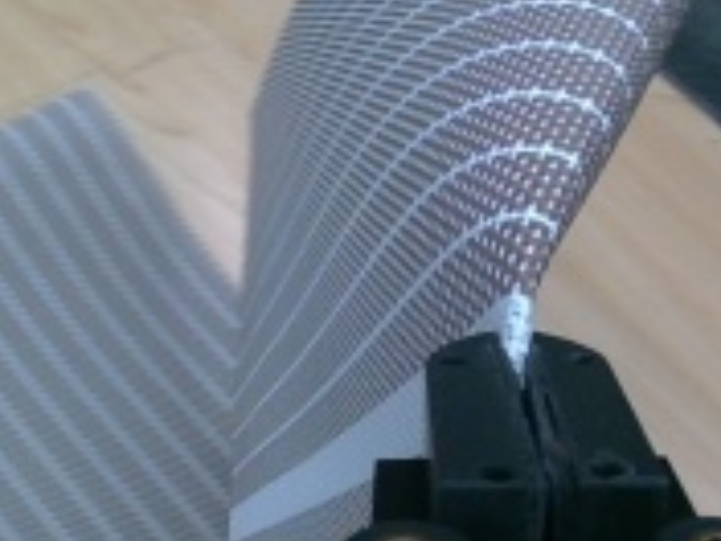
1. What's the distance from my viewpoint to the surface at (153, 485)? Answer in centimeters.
roughly 32.6 cm
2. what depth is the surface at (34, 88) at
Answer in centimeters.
roughly 42.7 cm
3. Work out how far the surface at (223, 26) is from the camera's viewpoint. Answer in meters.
roughly 0.464 m
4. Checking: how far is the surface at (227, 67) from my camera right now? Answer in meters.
roughly 0.449 m
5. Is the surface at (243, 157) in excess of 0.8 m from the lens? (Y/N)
N
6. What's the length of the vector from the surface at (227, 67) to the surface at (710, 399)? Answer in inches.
roughly 10.9 in
